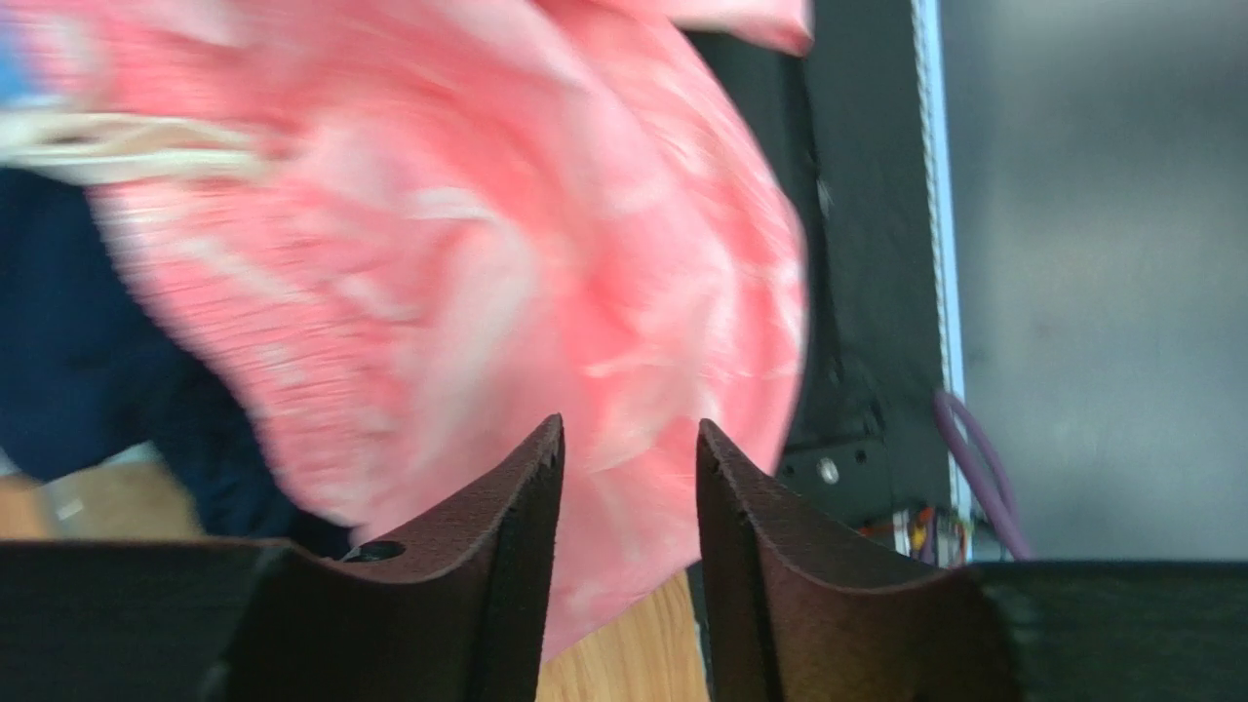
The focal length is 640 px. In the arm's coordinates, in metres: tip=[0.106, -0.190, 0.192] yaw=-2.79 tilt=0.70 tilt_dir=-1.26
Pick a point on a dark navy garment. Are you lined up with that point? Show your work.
Dark navy garment: at (105, 388)
Going straight down, the gripper lands at: (624, 379)
Gap right in the picture ≈ -0.157 m
Gap up in the picture ≈ 0.000 m
Picture right, in the arm's axes = (cos(yaw), sin(yaw)) = (cos(-2.79), sin(-2.79)) = (-0.939, -0.344)
Picture up, in the arm's axes = (-sin(yaw), cos(yaw)) = (0.344, -0.939)
Move = gap right × picture right + gap up × picture up = -0.157 × (-0.939, -0.344) + 0.000 × (0.344, -0.939) = (0.147, 0.054) m
New position = tip + move = (0.106, -0.190) + (0.147, 0.054) = (0.253, -0.136) m
Distance to move = √(0.147² + 0.054²) = 0.157 m
Lined up (within 0.02 m)? 0.157 ≥ 0.02, so no
